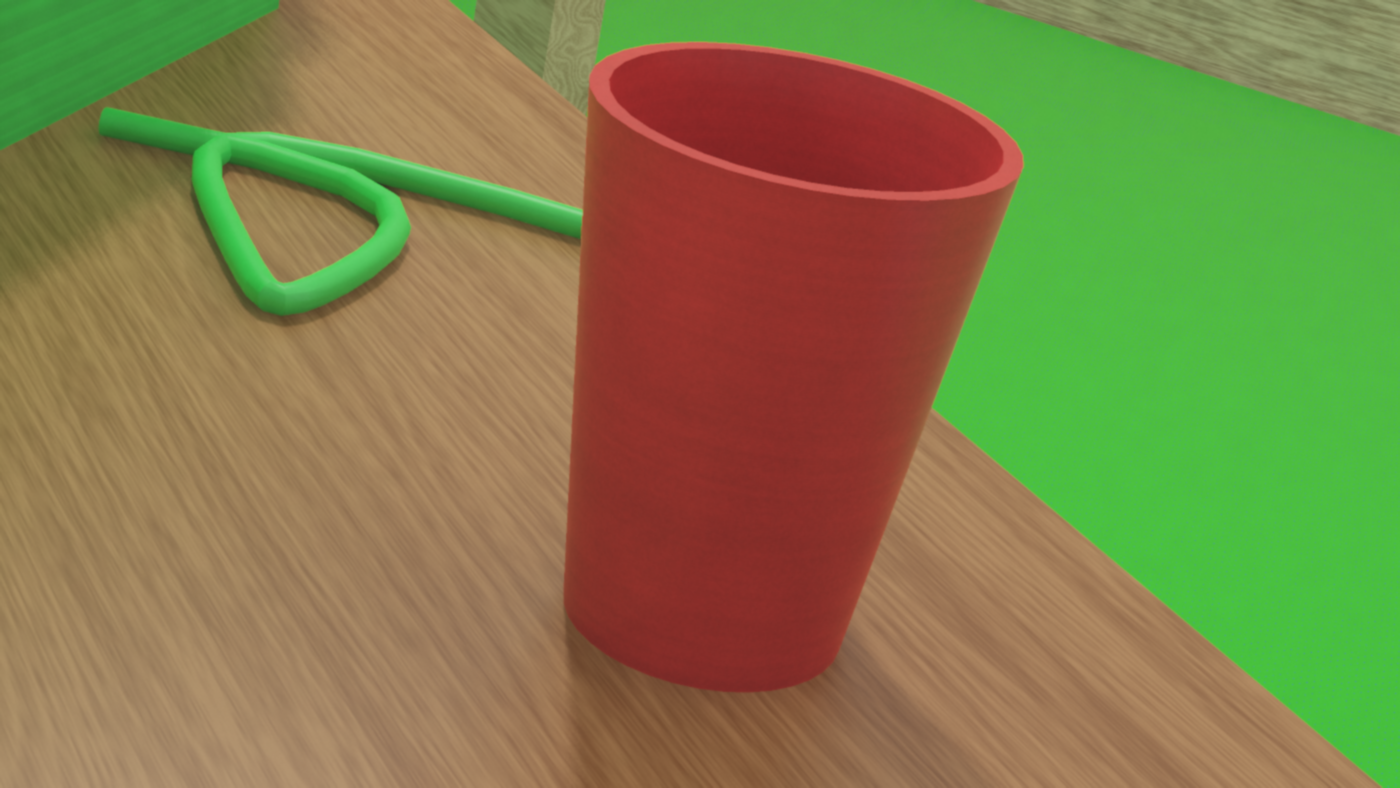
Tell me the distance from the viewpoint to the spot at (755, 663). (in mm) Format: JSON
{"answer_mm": 378}

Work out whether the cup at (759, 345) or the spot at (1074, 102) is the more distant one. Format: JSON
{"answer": "spot at (1074, 102)"}

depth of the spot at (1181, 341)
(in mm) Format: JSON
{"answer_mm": 2737}

